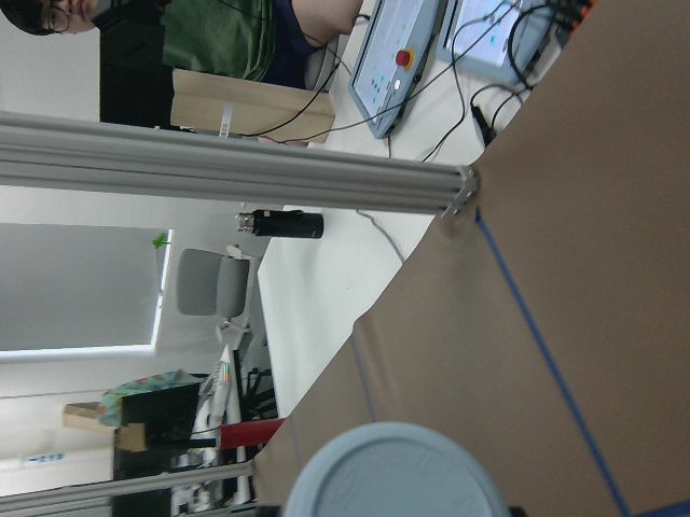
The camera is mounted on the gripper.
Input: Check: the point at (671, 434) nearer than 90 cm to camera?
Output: Yes
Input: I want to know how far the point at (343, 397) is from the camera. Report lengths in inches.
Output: 37.7 in
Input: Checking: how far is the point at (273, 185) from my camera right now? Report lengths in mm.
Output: 522 mm
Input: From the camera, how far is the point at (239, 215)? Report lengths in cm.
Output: 126.8 cm
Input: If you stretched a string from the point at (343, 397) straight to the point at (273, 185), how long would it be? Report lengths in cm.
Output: 56.0 cm
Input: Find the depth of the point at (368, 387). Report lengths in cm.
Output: 86.8 cm
